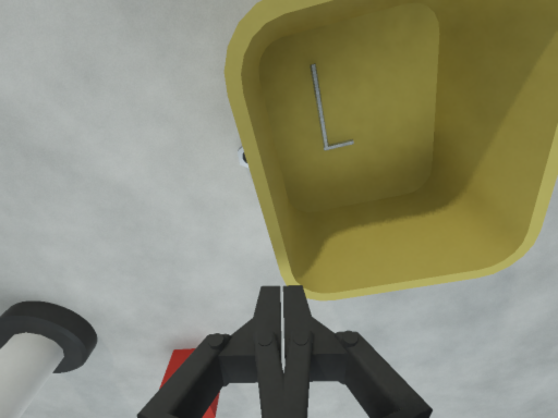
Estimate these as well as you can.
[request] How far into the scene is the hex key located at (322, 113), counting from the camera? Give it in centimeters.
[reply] 16.5 cm
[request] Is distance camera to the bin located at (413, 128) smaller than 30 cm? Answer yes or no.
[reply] yes
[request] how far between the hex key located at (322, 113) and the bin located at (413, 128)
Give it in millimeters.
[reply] 62 mm
